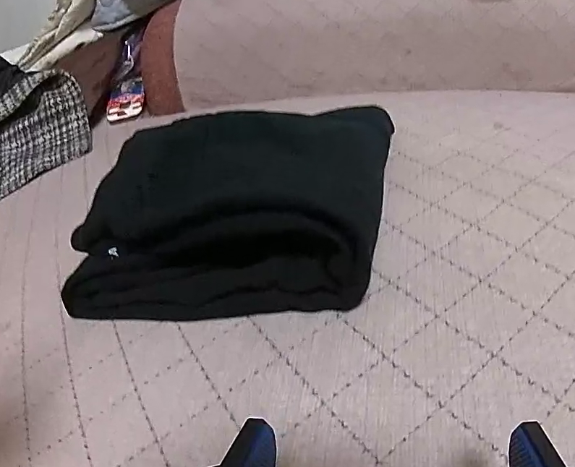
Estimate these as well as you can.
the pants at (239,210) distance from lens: 20.7 centimetres
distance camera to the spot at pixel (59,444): 17.3 centimetres
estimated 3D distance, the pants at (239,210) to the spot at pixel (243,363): 6.9 centimetres
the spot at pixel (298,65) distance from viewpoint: 57.1 centimetres
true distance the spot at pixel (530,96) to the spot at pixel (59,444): 53.0 centimetres
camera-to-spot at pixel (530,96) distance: 43.9 centimetres
